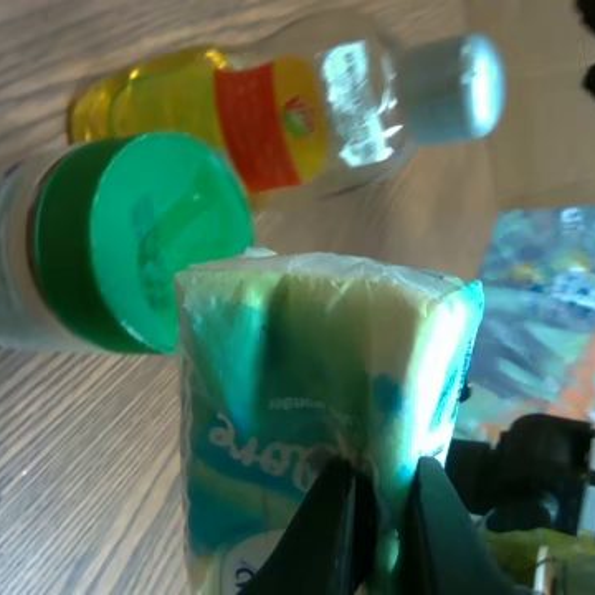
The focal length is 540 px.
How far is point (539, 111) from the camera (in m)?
0.816
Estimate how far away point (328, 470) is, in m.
0.086
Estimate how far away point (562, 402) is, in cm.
115.1
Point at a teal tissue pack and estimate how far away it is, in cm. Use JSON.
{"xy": [326, 336], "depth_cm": 9.0}
